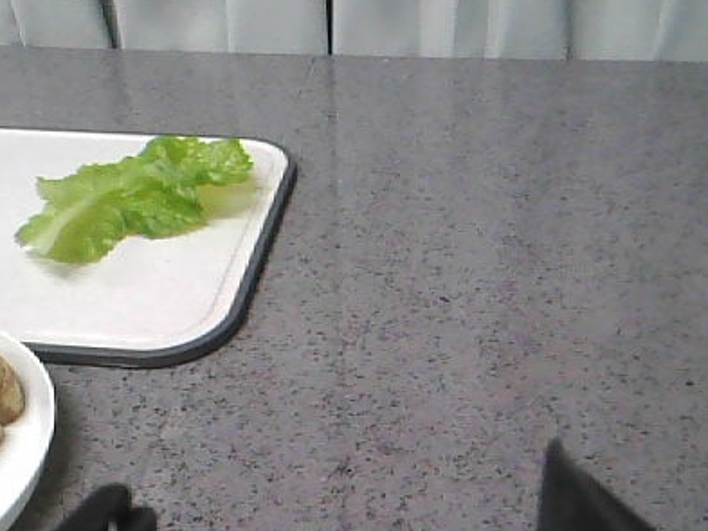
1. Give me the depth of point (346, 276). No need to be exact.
Around 496 mm.
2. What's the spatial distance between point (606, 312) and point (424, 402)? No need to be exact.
They're about 119 mm apart.
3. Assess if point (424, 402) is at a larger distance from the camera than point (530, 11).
nope
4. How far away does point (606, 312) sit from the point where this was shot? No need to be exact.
About 464 mm from the camera.
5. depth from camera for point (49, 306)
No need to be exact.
463 mm or so.
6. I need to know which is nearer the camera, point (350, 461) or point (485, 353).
The nearer one is point (350, 461).
